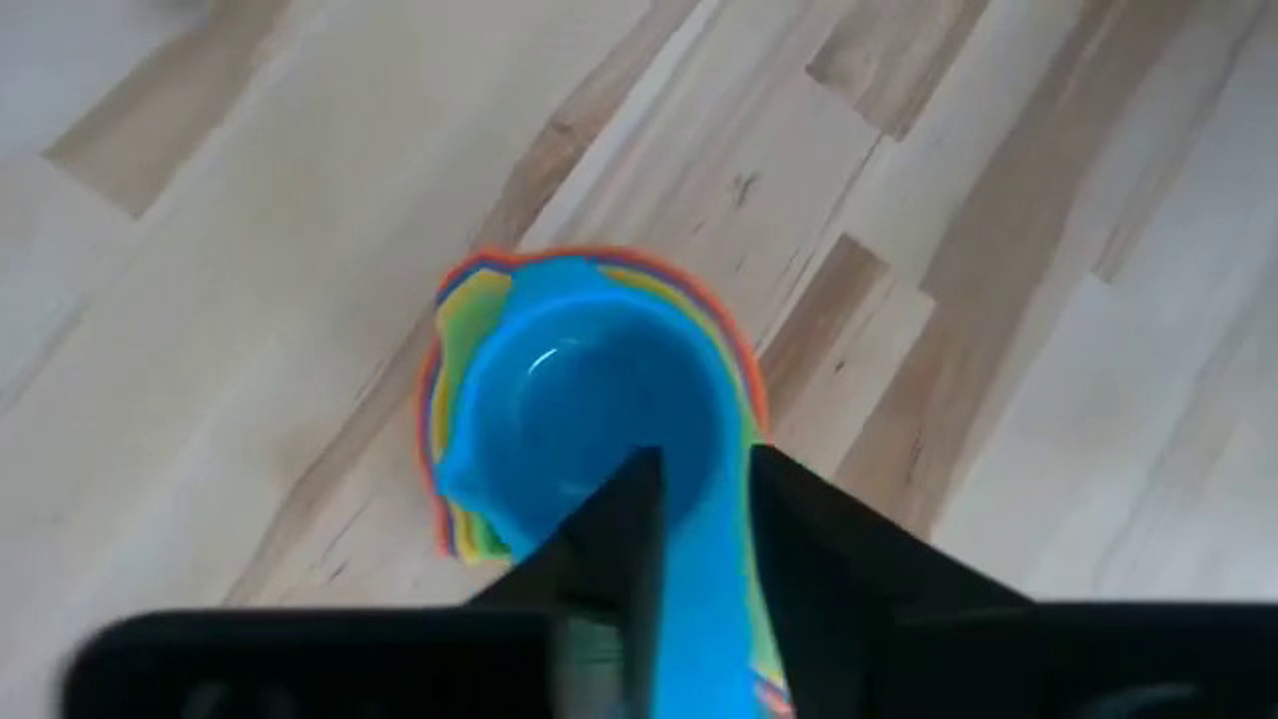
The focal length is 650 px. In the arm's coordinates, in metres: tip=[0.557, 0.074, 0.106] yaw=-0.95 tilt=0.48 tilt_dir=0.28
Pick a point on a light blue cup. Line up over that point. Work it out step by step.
Light blue cup: pixel (596, 380)
Where the gripper would land: (629, 448)
Offset right in the image ≈ -0.016 m
Offset up in the image ≈ 0.019 m
Image right, in the arm's axes = (cos(yaw), sin(yaw)) = (cos(-0.95), sin(-0.95)) = (0.582, -0.813)
Image up, in the arm's axes = (-sin(yaw), cos(yaw)) = (0.813, 0.582)
Move = offset right × image right + offset up × image up = -0.016 × (0.582, -0.813) + 0.019 × (0.813, 0.582) = (0.006, 0.024) m
New position = tip + move = (0.557, 0.074) + (0.006, 0.024) = (0.563, 0.098) m
Length of the move = √(0.006² + 0.024²) = 0.025 m
Lined up already (within 0.02 m)? 0.025 ≥ 0.02, so no
